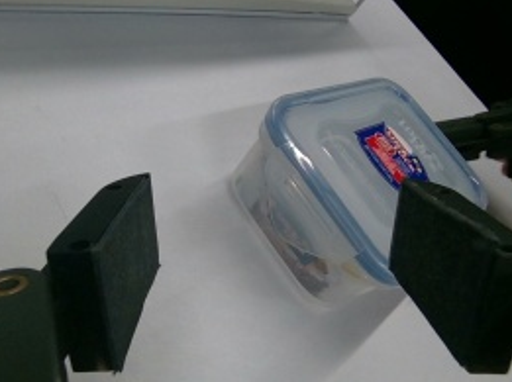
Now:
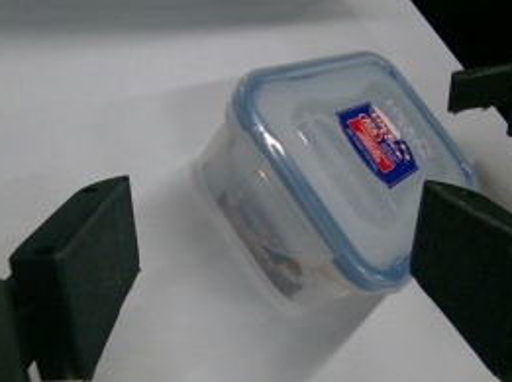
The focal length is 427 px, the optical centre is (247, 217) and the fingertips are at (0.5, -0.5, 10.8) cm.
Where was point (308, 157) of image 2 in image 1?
[332, 169]
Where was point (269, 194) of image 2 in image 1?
[299, 201]
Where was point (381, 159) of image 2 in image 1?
[396, 171]
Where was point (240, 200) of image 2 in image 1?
[272, 208]
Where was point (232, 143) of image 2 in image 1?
[265, 158]
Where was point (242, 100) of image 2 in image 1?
[274, 121]
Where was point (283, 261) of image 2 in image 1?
[311, 261]
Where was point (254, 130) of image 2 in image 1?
[285, 146]
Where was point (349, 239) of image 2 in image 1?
[370, 238]
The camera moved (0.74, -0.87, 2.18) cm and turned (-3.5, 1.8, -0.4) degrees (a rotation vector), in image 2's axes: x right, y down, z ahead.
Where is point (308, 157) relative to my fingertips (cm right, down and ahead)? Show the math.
Same point in image 1: (332, 169)
Lens distortion: small
With the camera's turn undone = (332, 169) rotated by (3.5, -1.8, 0.4) degrees = (319, 143)
Shift in y = 143 - 157 = -14 px
Pixels from centre = 143 - 217 = -74 px
Depth = (focal length * move down - pixels from centre * move ahead) / shift = (427 * (-0.87) - (-74) * 2.18) / (-14) = (-371.49 - (-161.32)) / (-14) = -210.17 / (-14) = 15.0 cm
Right of the camera = (x - centre x) * depth / focal length = (308 - 247) * 15.0 / 427 = 2.1 cm
Down from the camera = (y - centre y) * depth / focal length = (157 - 217) * 15.0 / 427 = -2.1 cm
Offset = (right, down, depth) - fingertips = (2.1, -2.1, 15.0) - (0.5, -0.5, 10.8) = (1.6, -1.6, 4.2) cm
Between the fingers? no
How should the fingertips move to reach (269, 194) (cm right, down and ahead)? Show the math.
Same point in image 1: (299, 201)
Lens distortion: small
With the camera's turn undone = (299, 201) rotated by (3.5, -1.8, 0.4) degrees = (286, 175)
Shift in y = 175 - 194 = -19 px
Pixels from centre = 175 - 217 = -42 px
Depth = (focal length * move down - pixels from centre * move ahead) / shift = (427 * (-0.87) - (-42) * 2.18) / (-19) = (-371.49 - (-91.56)) / (-19) = -279.93 / (-19) = 14.7 cm
Right of the camera = (x - centre x) * depth / focal length = (269 - 247) * 14.7 / 427 = 0.8 cm
Down from the camera = (y - centre y) * depth / focal length = (194 - 217) * 14.7 / 427 = -0.8 cm
Offset = (right, down, depth) - fingertips = (0.8, -0.8, 14.7) - (0.5, -0.5, 10.8) = (0.3, -0.3, 3.9) cm
Between the fingers? no
